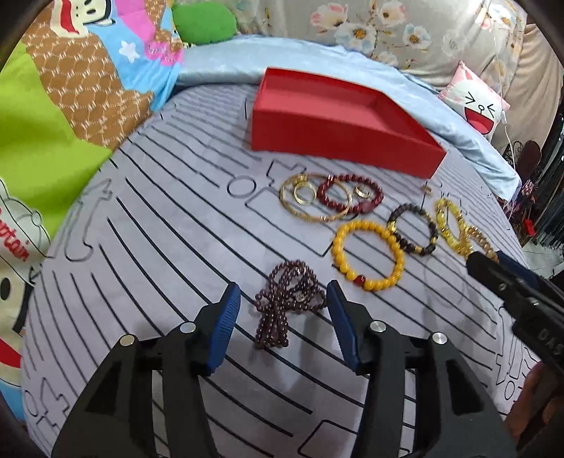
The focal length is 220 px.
Prompt: does the surface at <213, 218> sit further than 10 centimetres away from the lens
Response: yes

Prompt: does the surface at <211, 121> sit further than 39 centimetres away from the lens
Response: no

Prompt: does the surface at <134, 132> sit further than 40 centimetres away from the lens
Response: no

Prompt: does the surface at <410, 279> sit further than 8.8 centimetres away from the lens
Response: yes

Prompt: does the surface at <140, 166> sit further than 8.4 centimetres away from the lens
Response: yes

